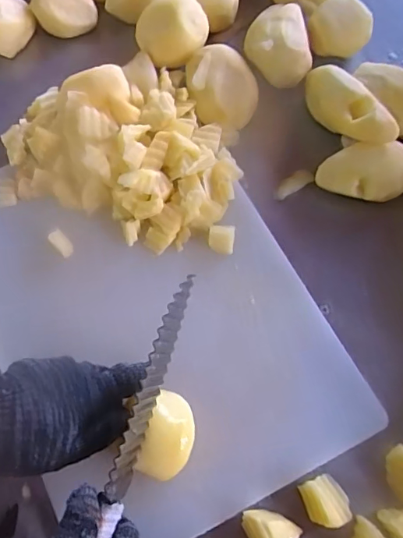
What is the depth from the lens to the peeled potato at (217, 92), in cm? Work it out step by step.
Edge pixels: (224, 44), (224, 129)
True size across the line of sight ≈ 8.2 cm
Size in the image = 129 - 44 = 85 px
Focal length ≈ 480 px
Distance = focal length · true size / size in the image = 480 · 8.2 / 85 = 46.3 cm
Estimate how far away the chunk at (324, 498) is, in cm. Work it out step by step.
Edge pixels: (315, 477), (338, 528)
True size across the line of sight ≈ 4.1 cm
Size in the image = √((338 - 315)² + (528 - 477)²) = 56 px
Distance = focal length · true size / size in the image = 480 · 4.1 / 56 = 35.1 cm
